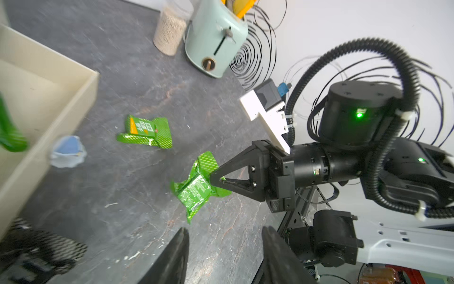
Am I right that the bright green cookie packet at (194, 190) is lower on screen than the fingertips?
no
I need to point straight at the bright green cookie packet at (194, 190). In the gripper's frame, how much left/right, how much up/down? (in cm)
4.3 centimeters to the left / 6.7 centimeters down
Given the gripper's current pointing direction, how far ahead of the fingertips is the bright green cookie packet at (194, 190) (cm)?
10.7 centimeters
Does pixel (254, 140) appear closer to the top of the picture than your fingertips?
yes
